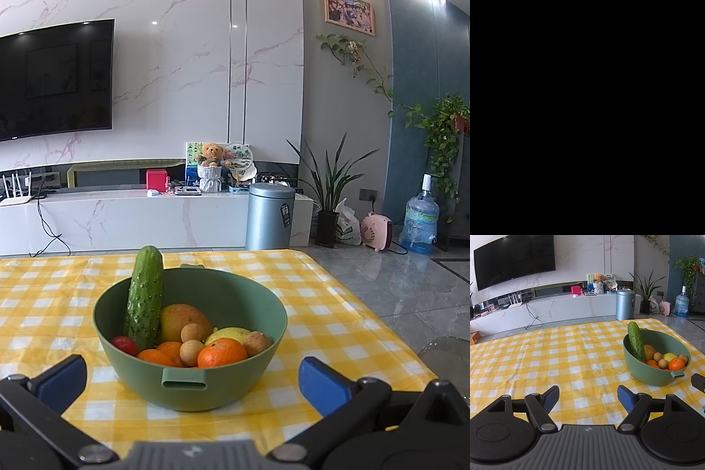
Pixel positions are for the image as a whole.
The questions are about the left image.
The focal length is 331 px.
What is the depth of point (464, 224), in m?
1.996
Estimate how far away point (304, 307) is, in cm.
48.7
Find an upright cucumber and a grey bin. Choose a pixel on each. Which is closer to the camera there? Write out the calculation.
Upright cucumber: pixel (145, 305), depth ≈ 34.1 cm
Grey bin: pixel (269, 215), depth ≈ 162.1 cm
Comparison: 34.1 < 162.1
Answer: upright cucumber
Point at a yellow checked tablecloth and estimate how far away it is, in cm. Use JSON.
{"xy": [1, 301], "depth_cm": 48.4}
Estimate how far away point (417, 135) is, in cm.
195.0
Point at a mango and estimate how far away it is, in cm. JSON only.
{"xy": [183, 321], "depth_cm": 35.2}
